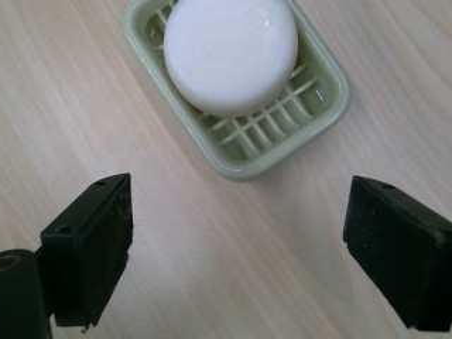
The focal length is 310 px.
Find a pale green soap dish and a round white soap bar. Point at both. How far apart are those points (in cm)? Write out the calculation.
Pale green soap dish: at (270, 150), depth: about 16.1 cm
Round white soap bar: at (230, 50), depth: about 14.4 cm
Offset in the image plane: about 5.1 cm
Depth offset = 16.1 - 14.4 = 1.7 cm
Straight-line distance = sqrt(offset in the image plane^2 + depth offset^2) = sqrt(5.1^2 + 1.7^2) = 5.4 cm
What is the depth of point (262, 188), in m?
0.193
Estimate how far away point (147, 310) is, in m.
0.201
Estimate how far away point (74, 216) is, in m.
0.071
